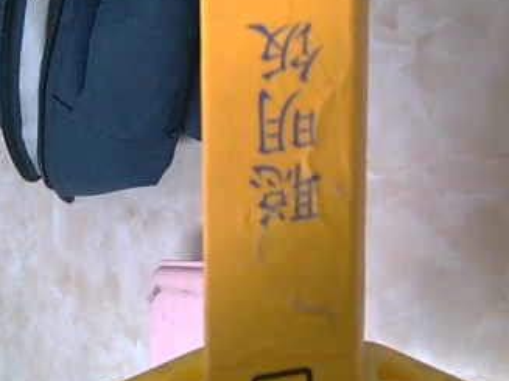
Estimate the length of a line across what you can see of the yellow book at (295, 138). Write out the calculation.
True size ≈ 1.4 cm
Opposite edges: (204, 138), (363, 138)
Size in pixels = 363 - 204 = 159 px
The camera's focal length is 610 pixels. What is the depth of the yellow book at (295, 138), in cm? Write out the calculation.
Depth = focal length · true size / size in pixels = 610 · 1.4 / 159 = 5.4 cm
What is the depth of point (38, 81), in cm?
26.6
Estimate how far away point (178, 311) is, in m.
0.31
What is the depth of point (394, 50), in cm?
25.3
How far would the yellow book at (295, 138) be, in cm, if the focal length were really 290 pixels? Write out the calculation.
Depth = focal length · true size / size in pixels = 290 · 1.4 / 159 = 2.6 cm
